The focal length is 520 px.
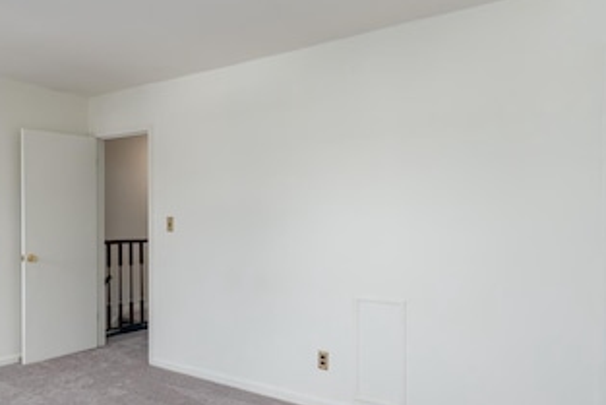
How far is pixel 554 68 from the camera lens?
2.90 m

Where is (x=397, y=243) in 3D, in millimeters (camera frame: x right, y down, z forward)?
(533, 250, 3271)

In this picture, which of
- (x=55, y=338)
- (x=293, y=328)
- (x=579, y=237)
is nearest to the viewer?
(x=579, y=237)

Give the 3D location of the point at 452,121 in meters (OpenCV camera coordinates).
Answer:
(0.80, -0.45, 3.14)

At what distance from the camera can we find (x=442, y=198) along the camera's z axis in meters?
3.15

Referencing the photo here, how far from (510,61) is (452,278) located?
1.20 m

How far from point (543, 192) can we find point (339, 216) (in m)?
1.14

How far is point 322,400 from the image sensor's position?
11.5 feet

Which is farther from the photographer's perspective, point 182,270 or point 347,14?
point 182,270

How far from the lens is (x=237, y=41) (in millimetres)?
3458

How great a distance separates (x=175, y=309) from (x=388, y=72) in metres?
2.46

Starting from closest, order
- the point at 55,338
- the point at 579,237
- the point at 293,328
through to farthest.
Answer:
the point at 579,237, the point at 293,328, the point at 55,338

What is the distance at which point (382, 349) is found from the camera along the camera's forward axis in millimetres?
3290

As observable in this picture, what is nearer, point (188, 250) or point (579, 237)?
point (579, 237)

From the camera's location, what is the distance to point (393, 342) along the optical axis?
3257 mm

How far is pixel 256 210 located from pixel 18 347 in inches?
96.1

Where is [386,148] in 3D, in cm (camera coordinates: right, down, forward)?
(47, -32, 333)

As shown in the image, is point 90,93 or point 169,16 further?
point 90,93

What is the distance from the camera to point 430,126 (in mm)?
3206

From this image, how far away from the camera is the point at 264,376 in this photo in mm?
3758

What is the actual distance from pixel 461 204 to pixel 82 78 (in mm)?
3126

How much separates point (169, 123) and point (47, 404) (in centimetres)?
236

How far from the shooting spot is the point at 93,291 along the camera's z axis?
4724mm
